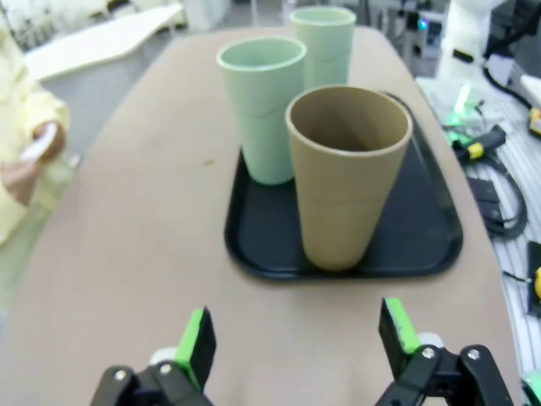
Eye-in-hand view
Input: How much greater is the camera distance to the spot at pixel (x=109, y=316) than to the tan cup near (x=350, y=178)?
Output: 9.7 cm.
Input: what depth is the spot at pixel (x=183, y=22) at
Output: 327.8 cm.
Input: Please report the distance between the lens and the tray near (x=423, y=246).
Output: 30.4 cm.
